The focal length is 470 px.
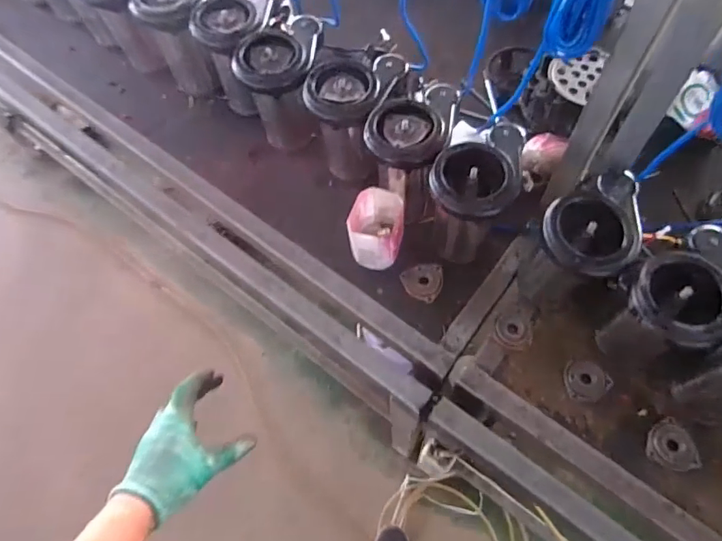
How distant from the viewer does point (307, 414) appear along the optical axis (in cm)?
140.0

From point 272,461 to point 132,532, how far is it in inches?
37.49

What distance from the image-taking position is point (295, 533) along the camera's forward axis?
129.2cm

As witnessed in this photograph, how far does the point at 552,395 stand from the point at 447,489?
0.758 metres

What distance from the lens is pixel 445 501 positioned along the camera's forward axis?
50.25 inches

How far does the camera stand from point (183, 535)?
1.225m

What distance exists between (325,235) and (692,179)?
0.684 m

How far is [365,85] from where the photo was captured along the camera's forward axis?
0.709 meters

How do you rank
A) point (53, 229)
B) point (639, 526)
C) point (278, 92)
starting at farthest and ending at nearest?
point (53, 229)
point (278, 92)
point (639, 526)

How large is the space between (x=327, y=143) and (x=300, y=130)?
7.0 cm

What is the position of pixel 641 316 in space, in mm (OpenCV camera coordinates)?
(330, 54, 526)

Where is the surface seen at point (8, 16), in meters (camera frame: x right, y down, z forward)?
(-0.776, -0.562, 1.109)

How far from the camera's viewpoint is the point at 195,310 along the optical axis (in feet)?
4.999

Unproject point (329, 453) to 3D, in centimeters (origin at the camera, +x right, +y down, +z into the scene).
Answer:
(-8.9, 53.2, 137.8)

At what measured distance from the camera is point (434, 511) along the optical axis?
4.170 ft

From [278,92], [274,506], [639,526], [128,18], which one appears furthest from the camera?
[274,506]

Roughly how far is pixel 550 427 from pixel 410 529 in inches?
31.51

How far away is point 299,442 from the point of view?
1373 mm

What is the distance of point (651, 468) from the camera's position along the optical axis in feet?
1.954

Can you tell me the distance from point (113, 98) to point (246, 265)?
0.492 metres

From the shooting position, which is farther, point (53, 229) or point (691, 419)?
point (53, 229)

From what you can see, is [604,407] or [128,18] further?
[128,18]

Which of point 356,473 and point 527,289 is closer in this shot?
point 527,289
